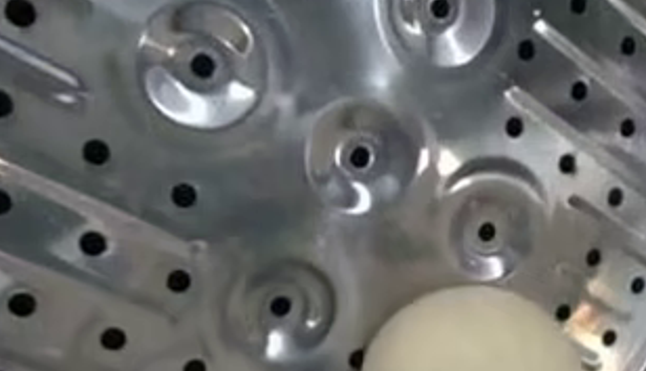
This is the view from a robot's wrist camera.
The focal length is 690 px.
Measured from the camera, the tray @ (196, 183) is 20.6 cm away.
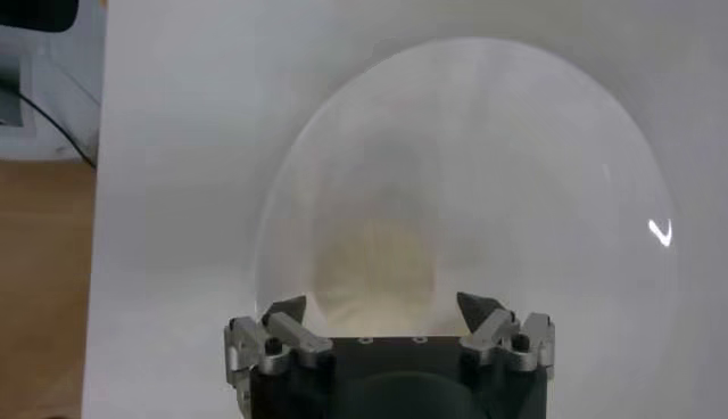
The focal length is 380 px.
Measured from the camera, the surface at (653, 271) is 28.8 cm away.
